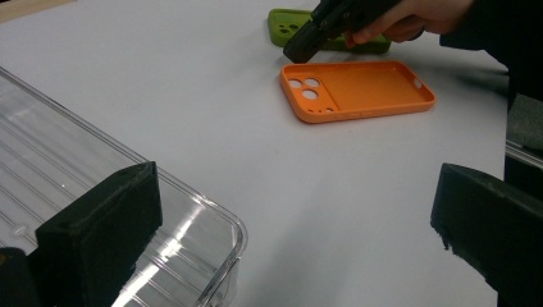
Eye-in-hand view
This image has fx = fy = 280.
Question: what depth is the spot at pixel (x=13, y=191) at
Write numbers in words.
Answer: eighteen centimetres

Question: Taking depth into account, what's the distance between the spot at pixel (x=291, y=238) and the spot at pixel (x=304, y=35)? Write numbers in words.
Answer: twenty centimetres

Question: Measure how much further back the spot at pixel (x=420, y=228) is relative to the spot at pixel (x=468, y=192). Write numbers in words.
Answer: twelve centimetres

